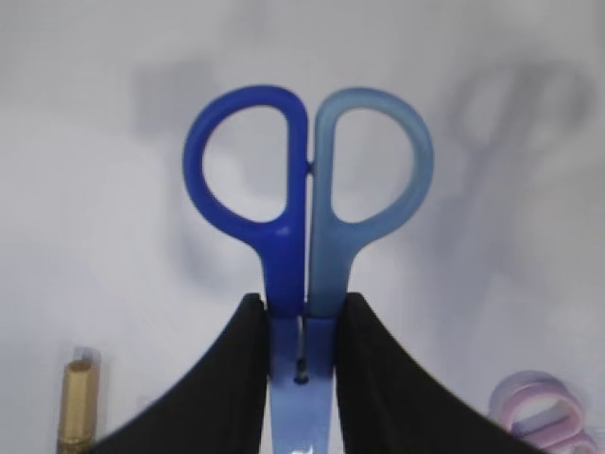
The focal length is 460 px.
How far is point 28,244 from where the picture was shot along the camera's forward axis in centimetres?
19.4

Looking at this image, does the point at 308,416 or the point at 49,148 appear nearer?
the point at 308,416

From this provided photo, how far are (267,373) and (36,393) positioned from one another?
0.508 feet

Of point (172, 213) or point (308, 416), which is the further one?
point (172, 213)

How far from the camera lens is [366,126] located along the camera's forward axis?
178 mm

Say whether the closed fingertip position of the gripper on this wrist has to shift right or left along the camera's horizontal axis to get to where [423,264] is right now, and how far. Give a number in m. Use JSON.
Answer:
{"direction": "right", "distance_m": 0.050}

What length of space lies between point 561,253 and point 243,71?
0.14 m

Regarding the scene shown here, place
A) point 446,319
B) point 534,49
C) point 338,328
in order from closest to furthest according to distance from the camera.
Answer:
point 338,328
point 534,49
point 446,319

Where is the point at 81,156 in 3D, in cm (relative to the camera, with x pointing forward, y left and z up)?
(18.5, 8.8, 2.1)

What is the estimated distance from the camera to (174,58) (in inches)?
6.89

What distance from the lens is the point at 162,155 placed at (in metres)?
0.18

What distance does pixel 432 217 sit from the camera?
184 mm

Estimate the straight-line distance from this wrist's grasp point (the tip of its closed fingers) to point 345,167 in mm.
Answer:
75

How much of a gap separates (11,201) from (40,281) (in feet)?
0.12

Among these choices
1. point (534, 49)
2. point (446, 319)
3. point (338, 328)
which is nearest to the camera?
point (338, 328)

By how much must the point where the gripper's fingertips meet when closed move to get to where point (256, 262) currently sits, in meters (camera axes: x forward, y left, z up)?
(0.070, 0.019, 0.003)

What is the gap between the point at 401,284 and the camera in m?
0.19

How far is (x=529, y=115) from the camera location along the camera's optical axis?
6.88 inches

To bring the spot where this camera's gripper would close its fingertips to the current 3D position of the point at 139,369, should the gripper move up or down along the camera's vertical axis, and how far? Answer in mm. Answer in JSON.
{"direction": "down", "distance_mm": 45}

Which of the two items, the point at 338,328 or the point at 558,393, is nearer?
the point at 338,328

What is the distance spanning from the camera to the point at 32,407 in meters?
0.21

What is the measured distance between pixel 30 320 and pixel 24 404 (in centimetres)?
4.2

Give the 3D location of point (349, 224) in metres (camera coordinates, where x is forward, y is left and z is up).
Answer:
(0.104, -0.010, -0.004)

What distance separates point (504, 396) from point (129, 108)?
0.640 feet

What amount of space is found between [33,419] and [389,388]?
203 millimetres

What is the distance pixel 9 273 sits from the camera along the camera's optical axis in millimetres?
197

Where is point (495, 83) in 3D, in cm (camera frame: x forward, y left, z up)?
(17.3, -7.1, 4.6)
